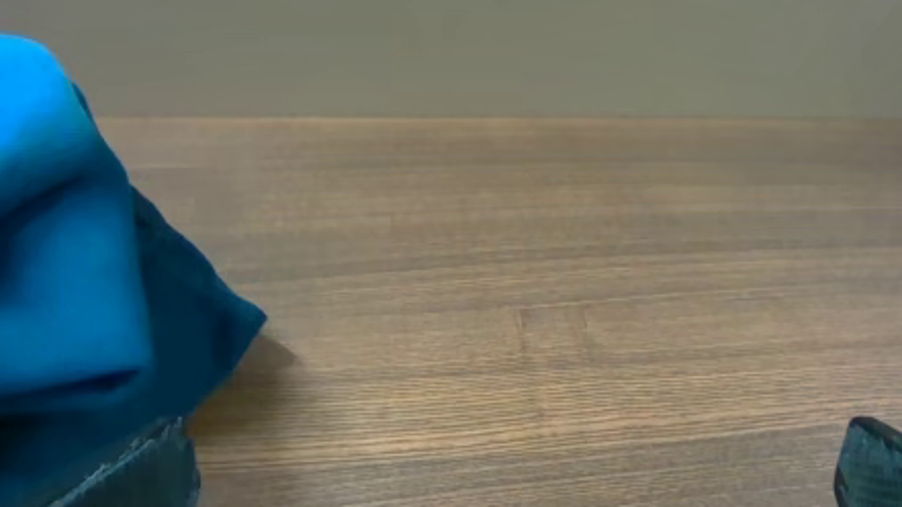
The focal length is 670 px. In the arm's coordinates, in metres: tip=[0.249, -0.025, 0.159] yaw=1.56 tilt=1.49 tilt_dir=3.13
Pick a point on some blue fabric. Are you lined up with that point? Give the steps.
Blue fabric: pixel (60, 326)
Where the gripper would land, going straight down: below the image
Gap right in the image ≈ -0.135 m
Gap up in the image ≈ 0.088 m
Image right, in the arm's axes = (cos(yaw), sin(yaw)) = (cos(1.56), sin(1.56)) = (0.011, 1.000)
Image up, in the arm's axes = (-sin(yaw), cos(yaw)) = (-1.000, 0.011)
Move = gap right × image right + gap up × image up = -0.135 × (0.011, 1.000) + 0.088 × (-1.000, 0.011) = (-0.089, -0.134) m
Target = tip + move = (0.249, -0.025) + (-0.089, -0.134) = (0.160, -0.159) m
Length of the move = √((-0.089)² + (-0.134)²) = 0.161 m
Lined up (within 0.02 m)? 0.161 ≥ 0.02, so no
